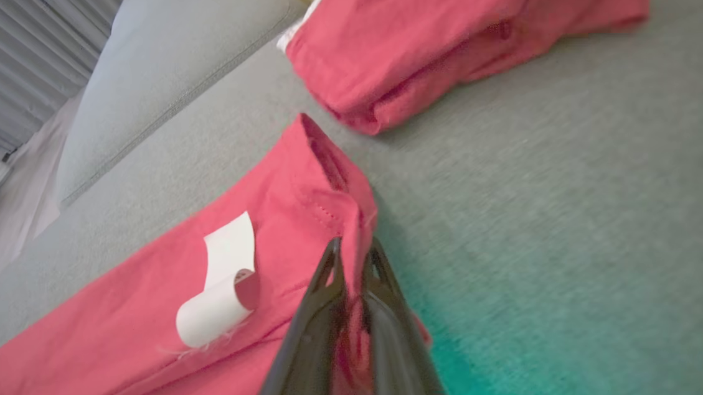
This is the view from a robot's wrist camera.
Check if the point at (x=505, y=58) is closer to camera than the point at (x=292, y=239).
no

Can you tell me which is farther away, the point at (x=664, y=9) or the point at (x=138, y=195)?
point at (x=138, y=195)

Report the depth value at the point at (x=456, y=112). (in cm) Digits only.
15.5

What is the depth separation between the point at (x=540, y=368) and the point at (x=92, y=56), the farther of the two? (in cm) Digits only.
270.3

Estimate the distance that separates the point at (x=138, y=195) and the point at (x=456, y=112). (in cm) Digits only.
23.6

